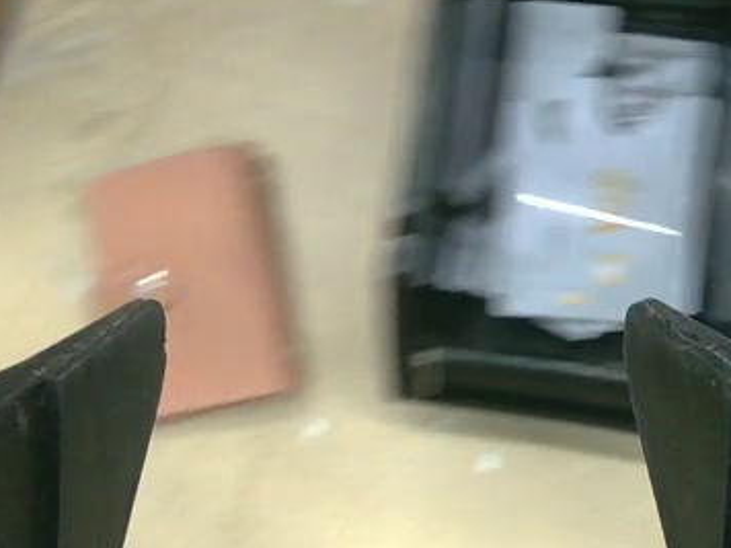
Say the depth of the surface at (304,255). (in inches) Roughly 13.6 inches.
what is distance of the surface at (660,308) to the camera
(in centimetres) About 13.7 centimetres.
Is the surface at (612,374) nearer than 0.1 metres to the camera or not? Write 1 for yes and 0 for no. 0
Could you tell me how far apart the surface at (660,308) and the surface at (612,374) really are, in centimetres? It comes to 14.7 centimetres.
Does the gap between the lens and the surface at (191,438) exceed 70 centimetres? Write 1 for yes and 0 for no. 0
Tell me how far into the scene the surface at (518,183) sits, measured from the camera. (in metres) Roughly 0.310 metres from the viewpoint.
